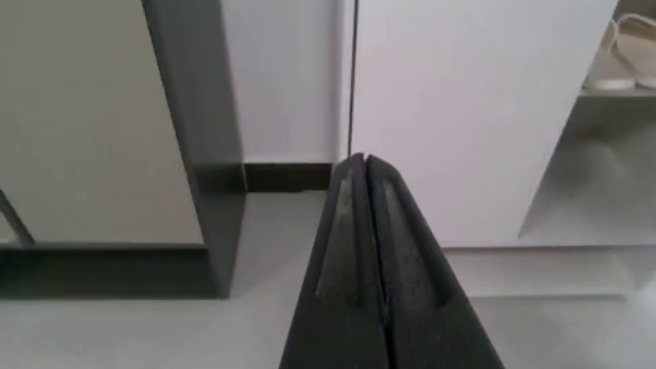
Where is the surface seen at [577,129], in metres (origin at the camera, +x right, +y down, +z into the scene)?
(0.431, -0.095, 0.772)

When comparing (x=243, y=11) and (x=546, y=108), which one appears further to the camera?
(x=243, y=11)

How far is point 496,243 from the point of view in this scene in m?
0.603

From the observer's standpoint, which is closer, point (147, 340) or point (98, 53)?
point (98, 53)

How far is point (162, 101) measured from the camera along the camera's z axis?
17.71 inches

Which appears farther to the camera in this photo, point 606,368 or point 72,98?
point 606,368

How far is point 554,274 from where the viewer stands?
0.701 m

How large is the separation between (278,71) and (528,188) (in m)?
0.404

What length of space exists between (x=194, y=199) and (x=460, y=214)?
32.8 cm

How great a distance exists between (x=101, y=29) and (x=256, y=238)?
452 millimetres

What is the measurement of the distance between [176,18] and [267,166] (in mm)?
411

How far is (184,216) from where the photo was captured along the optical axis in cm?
55.8

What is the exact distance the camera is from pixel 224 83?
66.2 centimetres

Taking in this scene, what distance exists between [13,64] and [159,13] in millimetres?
150

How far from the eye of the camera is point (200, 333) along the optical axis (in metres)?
0.643

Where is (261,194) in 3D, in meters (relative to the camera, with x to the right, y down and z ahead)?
(-0.126, 0.019, 0.866)

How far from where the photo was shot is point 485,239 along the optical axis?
59.9 cm

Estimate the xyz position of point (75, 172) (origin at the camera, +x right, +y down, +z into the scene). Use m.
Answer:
(-0.283, -0.014, 0.505)

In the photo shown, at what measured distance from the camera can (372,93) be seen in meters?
0.450

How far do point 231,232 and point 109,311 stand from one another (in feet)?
0.694

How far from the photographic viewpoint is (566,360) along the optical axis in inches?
24.63
